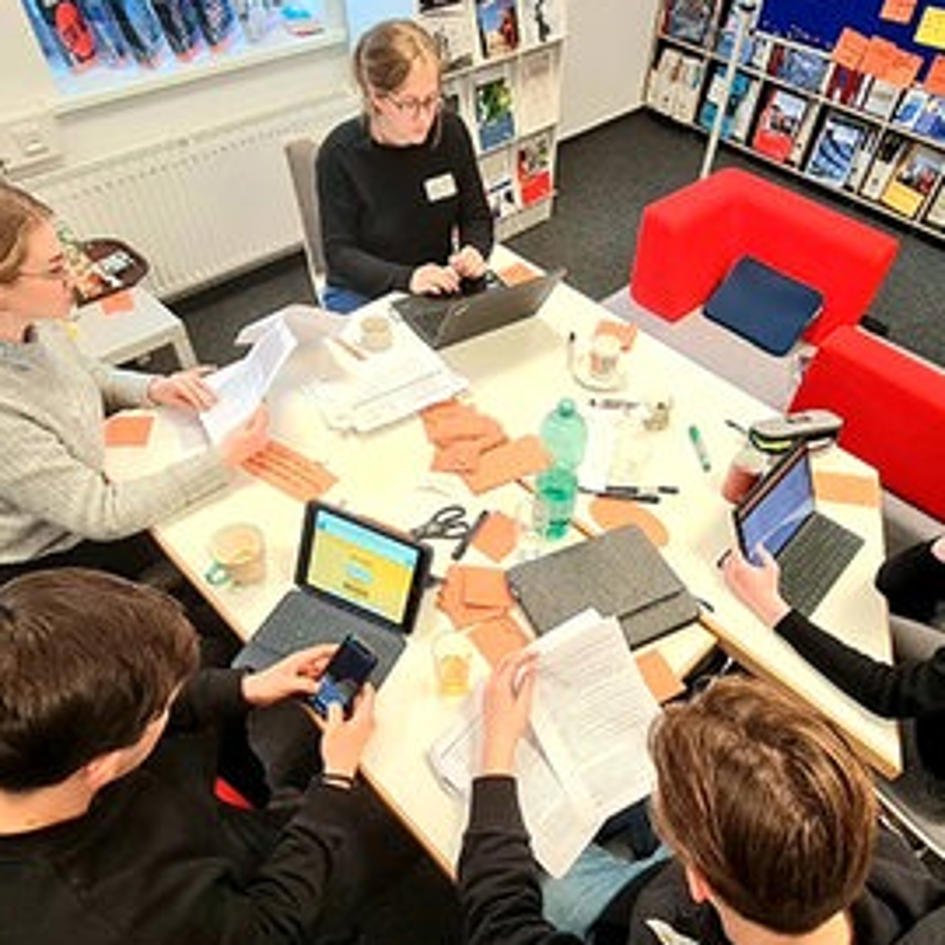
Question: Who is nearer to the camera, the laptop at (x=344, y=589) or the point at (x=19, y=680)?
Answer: The point at (x=19, y=680) is closer to the camera.

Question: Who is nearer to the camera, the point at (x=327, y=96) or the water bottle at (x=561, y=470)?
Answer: The water bottle at (x=561, y=470) is closer to the camera.

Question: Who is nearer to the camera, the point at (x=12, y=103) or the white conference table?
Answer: The white conference table is closer to the camera.

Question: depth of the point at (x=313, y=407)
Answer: It's about 1.36 meters away.

